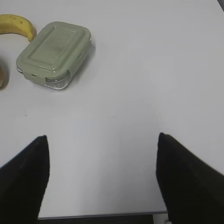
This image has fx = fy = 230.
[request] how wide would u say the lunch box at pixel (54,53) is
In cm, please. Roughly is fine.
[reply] 10 centimeters
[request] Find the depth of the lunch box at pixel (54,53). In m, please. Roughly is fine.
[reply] 0.40 meters
